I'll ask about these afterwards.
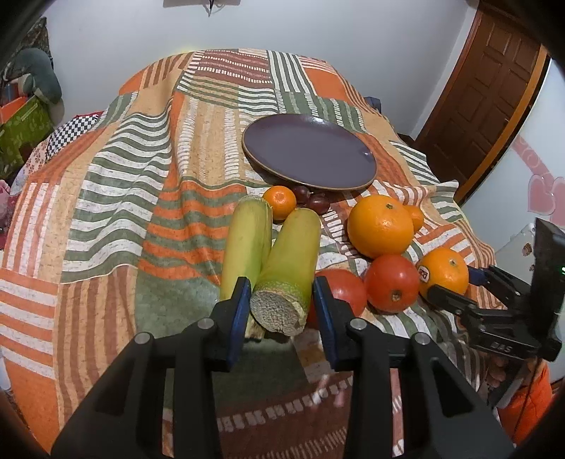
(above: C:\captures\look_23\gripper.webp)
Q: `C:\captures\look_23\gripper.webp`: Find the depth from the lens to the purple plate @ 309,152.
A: Looks like 28.8 cm.
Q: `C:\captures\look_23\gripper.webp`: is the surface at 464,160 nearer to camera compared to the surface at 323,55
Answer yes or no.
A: No
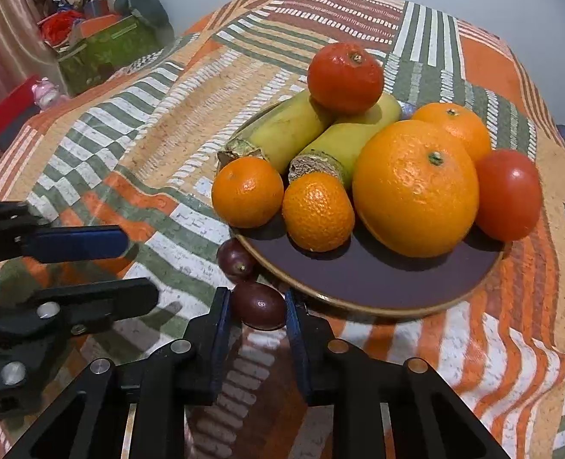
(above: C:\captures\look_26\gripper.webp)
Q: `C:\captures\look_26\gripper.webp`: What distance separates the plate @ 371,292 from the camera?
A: Looks like 11.0 cm.
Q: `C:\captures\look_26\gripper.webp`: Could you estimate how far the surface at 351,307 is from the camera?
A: The camera is 10.2 cm from the surface at 351,307.
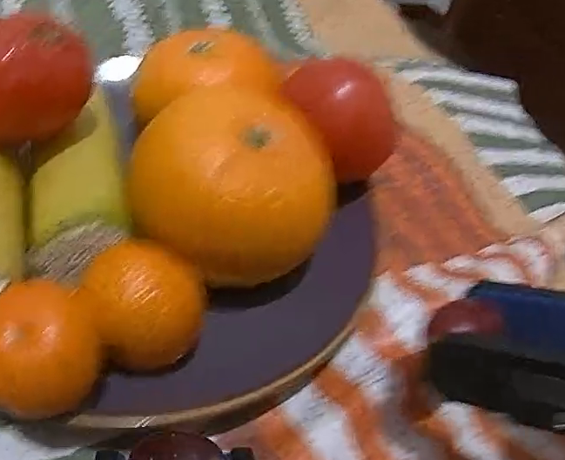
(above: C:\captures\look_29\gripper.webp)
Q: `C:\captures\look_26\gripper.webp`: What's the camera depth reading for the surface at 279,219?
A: Its depth is about 14.0 cm.
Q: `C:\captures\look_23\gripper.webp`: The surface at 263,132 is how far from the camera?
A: 29.1 cm or so.
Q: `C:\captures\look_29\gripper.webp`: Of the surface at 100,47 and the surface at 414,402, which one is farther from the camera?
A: The surface at 100,47 lies farther out.
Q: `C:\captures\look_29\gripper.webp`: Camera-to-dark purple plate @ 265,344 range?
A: Estimated at 16.3 cm.
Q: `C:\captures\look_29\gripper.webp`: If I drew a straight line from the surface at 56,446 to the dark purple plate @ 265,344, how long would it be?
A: 7.0 cm
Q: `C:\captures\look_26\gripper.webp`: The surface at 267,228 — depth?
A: Roughly 13.5 cm from the viewpoint.
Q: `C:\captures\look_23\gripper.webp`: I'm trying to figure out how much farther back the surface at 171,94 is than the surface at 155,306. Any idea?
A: Roughly 14.9 cm farther from the camera.
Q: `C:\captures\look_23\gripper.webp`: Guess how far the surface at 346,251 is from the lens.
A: The surface at 346,251 sits about 20.1 cm away.
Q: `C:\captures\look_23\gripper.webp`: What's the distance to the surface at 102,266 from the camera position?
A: 13.5 cm or so.
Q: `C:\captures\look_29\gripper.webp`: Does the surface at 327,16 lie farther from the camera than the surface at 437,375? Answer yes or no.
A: Yes
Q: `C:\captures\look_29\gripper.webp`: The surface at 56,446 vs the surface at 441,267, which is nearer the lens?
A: That would be the surface at 56,446.
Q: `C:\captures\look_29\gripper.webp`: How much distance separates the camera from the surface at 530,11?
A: Somewhere near 173.9 cm.
